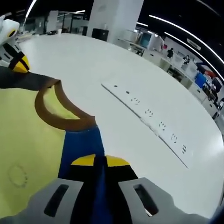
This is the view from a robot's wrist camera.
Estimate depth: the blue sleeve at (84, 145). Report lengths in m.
0.123 meters
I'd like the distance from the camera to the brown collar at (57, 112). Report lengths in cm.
14.4 centimeters
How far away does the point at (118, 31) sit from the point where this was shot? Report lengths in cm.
198.2 centimeters
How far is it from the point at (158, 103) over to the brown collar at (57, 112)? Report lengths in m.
0.252 meters
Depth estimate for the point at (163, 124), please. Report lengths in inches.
8.1 inches
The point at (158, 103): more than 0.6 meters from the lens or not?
no
